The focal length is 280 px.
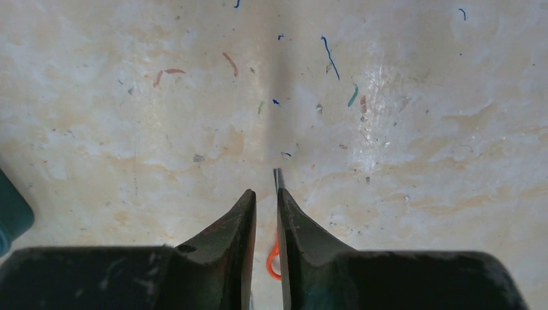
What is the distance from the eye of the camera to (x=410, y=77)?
0.15 m

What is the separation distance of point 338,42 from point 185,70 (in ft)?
0.29

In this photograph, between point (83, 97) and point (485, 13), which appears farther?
point (83, 97)

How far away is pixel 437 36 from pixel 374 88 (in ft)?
0.13

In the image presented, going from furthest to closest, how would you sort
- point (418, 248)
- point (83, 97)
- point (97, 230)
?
point (97, 230), point (418, 248), point (83, 97)

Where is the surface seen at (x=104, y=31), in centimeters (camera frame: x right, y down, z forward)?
(-9.7, -7.1, 15.7)

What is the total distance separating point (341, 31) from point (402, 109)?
0.182 ft

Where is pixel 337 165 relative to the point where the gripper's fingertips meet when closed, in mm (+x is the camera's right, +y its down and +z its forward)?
(44, -15, 28)

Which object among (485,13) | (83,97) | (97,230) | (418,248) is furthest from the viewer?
(97,230)

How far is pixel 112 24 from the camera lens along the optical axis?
15.5 centimetres

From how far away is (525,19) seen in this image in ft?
0.44

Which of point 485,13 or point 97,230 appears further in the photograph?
point 97,230

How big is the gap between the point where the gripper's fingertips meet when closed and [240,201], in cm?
2.8

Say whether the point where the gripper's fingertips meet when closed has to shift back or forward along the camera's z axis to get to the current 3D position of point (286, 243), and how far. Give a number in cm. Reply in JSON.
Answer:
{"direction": "back", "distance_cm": 6.8}

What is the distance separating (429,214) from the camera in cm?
18.5

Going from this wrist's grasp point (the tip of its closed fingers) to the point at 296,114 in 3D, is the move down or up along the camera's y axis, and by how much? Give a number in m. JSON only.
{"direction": "up", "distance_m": 0.046}

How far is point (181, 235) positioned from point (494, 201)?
218 mm

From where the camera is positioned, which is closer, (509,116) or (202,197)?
(509,116)

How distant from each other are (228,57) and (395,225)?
0.15 meters

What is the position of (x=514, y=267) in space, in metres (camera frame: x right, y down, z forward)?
(0.170, 0.078, 0.196)

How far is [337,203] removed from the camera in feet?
0.62

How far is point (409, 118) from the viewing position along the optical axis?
0.526 ft

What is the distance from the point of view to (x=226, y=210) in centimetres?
20.0

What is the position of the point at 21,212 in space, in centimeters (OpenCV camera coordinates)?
(-19.3, 4.2, 21.0)

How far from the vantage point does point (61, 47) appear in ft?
0.54

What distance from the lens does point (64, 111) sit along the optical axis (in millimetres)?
181

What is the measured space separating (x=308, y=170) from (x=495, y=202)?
0.399 feet
